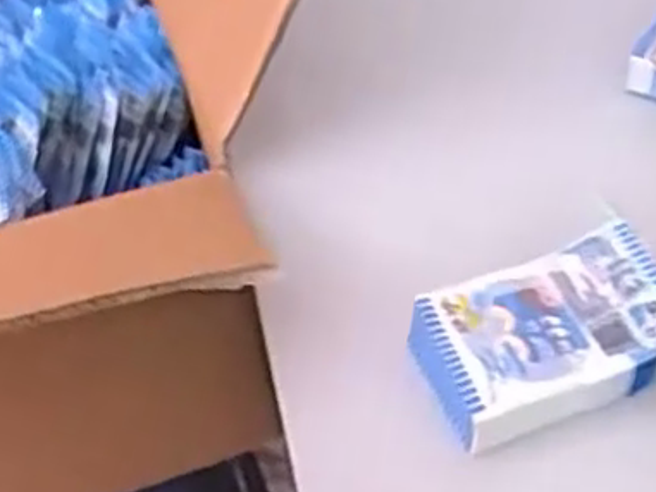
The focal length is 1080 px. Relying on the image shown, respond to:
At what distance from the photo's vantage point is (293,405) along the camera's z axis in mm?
544

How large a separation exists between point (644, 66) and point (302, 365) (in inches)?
9.67

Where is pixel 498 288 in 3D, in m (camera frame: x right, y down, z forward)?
(0.078, 0.019, 0.490)

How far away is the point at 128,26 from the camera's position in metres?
0.696

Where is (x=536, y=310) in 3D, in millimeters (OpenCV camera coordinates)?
(92, 29, 477)

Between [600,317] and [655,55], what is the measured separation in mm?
187

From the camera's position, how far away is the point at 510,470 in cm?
50.4

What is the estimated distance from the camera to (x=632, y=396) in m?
0.466

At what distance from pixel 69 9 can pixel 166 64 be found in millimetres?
105

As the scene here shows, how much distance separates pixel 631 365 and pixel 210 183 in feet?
0.759

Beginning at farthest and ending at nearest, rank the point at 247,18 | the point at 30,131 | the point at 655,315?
the point at 247,18 → the point at 30,131 → the point at 655,315

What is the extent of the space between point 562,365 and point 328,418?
0.135 meters

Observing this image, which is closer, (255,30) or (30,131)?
(30,131)

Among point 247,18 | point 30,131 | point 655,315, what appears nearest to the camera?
point 655,315

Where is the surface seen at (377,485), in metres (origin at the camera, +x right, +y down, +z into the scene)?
(0.025, 0.118, 0.533)

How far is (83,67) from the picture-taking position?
692mm

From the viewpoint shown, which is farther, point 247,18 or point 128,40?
point 247,18

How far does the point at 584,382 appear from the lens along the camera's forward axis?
0.451 metres

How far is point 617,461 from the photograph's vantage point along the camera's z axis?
47.7cm

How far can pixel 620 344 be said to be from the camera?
462mm

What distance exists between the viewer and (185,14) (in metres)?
0.959

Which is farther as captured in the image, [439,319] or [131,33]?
[131,33]

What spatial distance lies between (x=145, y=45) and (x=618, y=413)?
38.0cm
